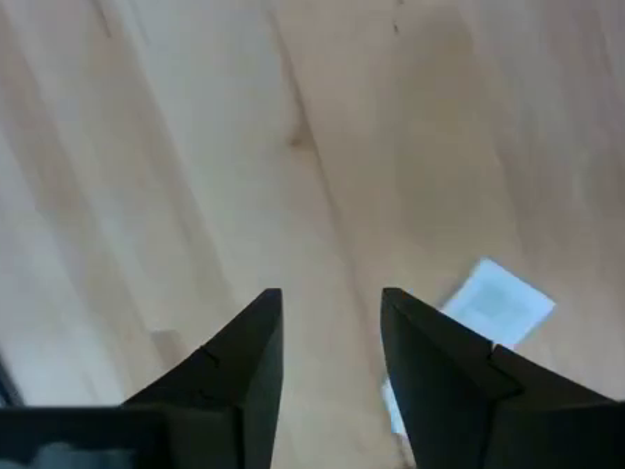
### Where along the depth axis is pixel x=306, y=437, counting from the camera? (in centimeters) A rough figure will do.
roughly 16 centimeters

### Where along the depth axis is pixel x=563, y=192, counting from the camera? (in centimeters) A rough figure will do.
roughly 11 centimeters

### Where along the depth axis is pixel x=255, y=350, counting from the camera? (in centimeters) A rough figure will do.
roughly 7 centimeters

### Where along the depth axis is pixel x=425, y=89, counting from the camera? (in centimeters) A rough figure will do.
roughly 11 centimeters

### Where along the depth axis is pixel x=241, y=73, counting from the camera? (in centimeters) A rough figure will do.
roughly 13 centimeters

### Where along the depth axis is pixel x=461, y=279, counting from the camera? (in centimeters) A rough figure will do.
roughly 12 centimeters

